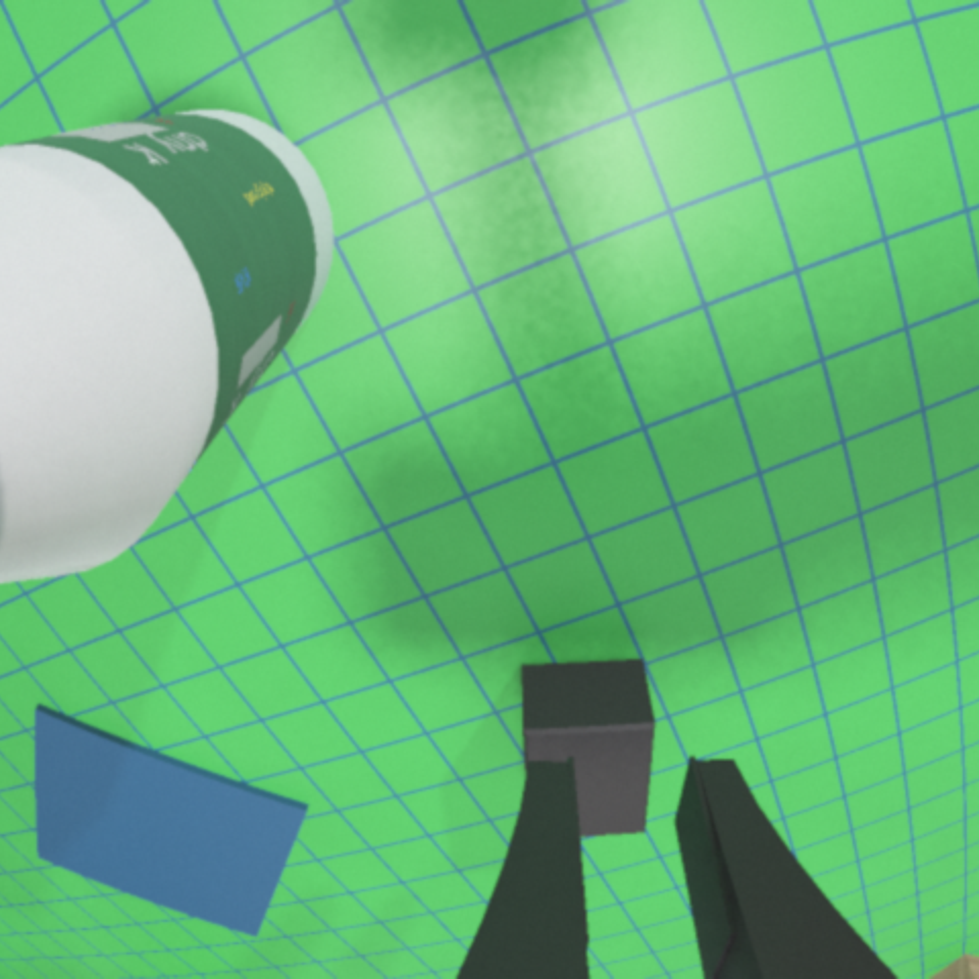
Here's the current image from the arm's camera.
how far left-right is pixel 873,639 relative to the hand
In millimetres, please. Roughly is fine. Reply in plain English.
The off-center distance of pixel 873,639 from the gripper centerline is 76 mm right.
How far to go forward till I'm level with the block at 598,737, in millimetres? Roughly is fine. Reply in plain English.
Along the tool axis, the block at 598,737 sits beyond the tool tip by 43 mm.
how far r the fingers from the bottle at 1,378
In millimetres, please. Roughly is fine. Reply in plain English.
The bottle at 1,378 is located 107 mm from the end effector's fingertips.
